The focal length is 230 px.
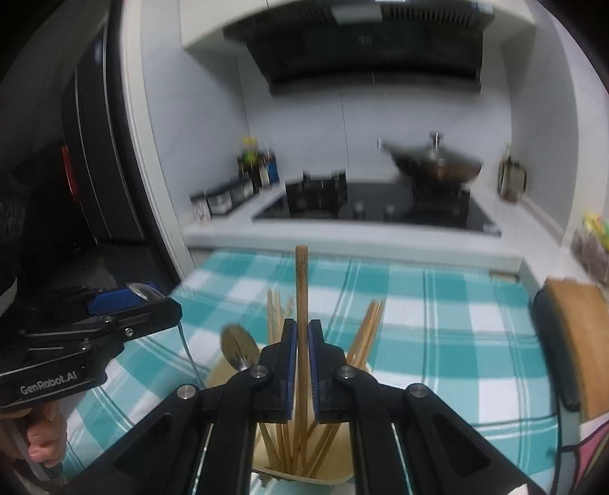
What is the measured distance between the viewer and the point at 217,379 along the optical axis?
1.026ft

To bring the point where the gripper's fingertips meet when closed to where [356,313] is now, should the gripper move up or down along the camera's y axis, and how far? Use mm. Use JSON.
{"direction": "down", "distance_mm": 57}

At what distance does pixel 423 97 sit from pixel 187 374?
46.87 inches

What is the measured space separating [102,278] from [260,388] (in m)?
2.507

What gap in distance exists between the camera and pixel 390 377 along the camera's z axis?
30.5cm

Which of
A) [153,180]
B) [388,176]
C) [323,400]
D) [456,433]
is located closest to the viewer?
[456,433]

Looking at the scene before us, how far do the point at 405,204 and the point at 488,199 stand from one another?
1.356 feet

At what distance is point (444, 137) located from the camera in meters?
0.754

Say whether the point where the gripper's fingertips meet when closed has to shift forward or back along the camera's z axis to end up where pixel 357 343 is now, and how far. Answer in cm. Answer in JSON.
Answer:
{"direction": "forward", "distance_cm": 8.3}

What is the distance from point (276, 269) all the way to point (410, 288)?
31.9 centimetres

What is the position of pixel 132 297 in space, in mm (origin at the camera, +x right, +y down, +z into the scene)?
(-122, 24, 137)

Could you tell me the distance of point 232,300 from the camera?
1.678ft

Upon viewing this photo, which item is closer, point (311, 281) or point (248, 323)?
point (248, 323)

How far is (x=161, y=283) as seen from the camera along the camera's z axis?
0.908 metres

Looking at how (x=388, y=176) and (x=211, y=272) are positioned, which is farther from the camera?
(x=388, y=176)

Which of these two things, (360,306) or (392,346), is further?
(360,306)

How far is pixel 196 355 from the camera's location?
0.388 metres

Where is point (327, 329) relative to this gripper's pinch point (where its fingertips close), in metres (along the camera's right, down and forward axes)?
(0.047, 0.081, 0.279)

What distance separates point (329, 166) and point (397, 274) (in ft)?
2.401

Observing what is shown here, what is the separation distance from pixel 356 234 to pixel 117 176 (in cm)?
89.3

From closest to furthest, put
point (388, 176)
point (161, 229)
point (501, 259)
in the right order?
point (501, 259) → point (161, 229) → point (388, 176)

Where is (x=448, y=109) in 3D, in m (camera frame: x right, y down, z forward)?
(0.617, -0.646, 0.671)

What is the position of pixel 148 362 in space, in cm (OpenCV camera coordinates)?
(-31.3, 20.3, 37.5)

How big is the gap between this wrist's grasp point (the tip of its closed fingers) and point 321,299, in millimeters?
348

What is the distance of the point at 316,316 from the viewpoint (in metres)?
0.436

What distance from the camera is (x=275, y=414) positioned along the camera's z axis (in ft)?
0.225

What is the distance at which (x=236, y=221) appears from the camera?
761 mm
